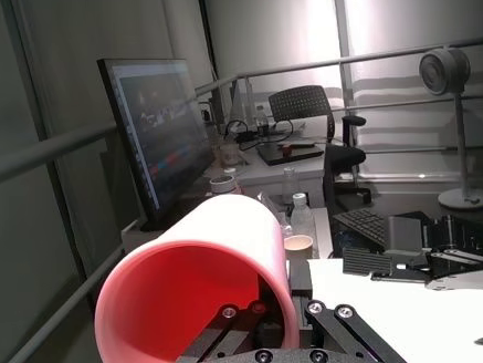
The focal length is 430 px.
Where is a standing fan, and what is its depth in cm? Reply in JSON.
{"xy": [447, 72], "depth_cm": 233.0}
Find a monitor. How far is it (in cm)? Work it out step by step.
Pixel: (156, 135)
Opposite edges: (140, 60), (182, 192)
Span in pixels = sqrt((182 - 140)**2 + (192 - 60)**2) = 139 px
Real span ~ 35.6 cm
Depth = focal length * real span / span in pixels = 430 * 35.6 / 139 = 110.1 cm
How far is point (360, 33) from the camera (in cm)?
281.9
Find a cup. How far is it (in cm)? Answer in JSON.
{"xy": [186, 293], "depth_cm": 19.8}
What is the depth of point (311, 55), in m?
2.945
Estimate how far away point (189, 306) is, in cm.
19.6
